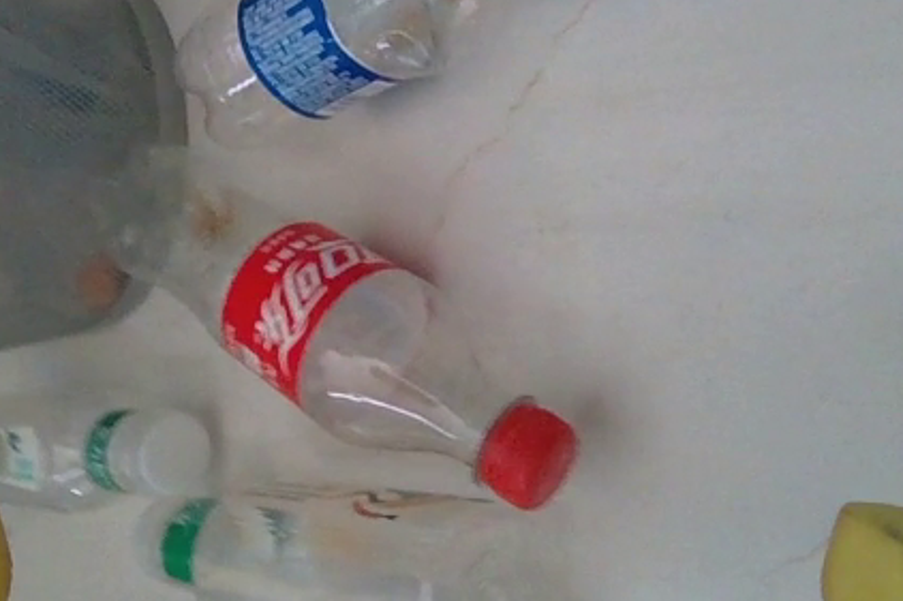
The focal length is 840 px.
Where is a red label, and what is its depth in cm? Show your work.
Pixel: (292, 279)
Edge pixels: (246, 365), (339, 234)
Apparent span = √((339 − 246)² + (365 − 234)²) = 161 px
Actual span ≈ 5.7 cm
Depth = focal length × actual span ÷ apparent span = 840 × 5.7 ÷ 161 = 29.7 cm
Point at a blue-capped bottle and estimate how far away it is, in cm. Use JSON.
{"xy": [369, 11], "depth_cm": 27.1}
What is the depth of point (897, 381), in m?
0.22
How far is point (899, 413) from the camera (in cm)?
22.0
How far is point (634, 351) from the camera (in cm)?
26.8
